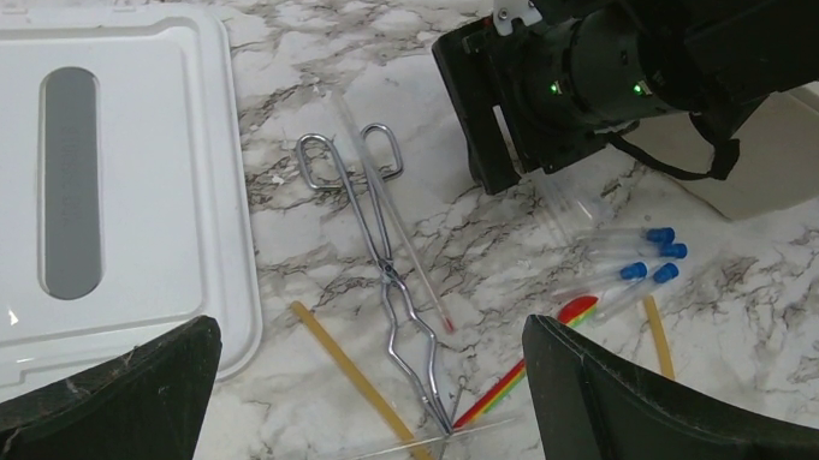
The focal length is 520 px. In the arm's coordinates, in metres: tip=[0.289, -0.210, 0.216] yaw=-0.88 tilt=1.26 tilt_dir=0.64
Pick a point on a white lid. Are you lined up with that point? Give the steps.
White lid: pixel (66, 183)
Where the gripper would land if it went straight down: (333, 408)
Offset right in the image ≈ -0.179 m
Offset up in the image ≈ 0.135 m
Image right, in the arm's axes = (cos(yaw), sin(yaw)) = (cos(-0.88), sin(-0.88)) = (0.637, -0.771)
Image up, in the arm's axes = (-sin(yaw), cos(yaw)) = (0.771, 0.637)
Move = offset right × image right + offset up × image up = -0.179 × (0.637, -0.771) + 0.135 × (0.771, 0.637) = (-0.010, 0.224) m
New position = tip + move = (0.289, -0.210) + (-0.010, 0.224) = (0.279, 0.014) m
Length of the move = √((-0.010)² + 0.224²) = 0.224 m
Lined up (within 0.02 m)? 0.224 ≥ 0.02, so no
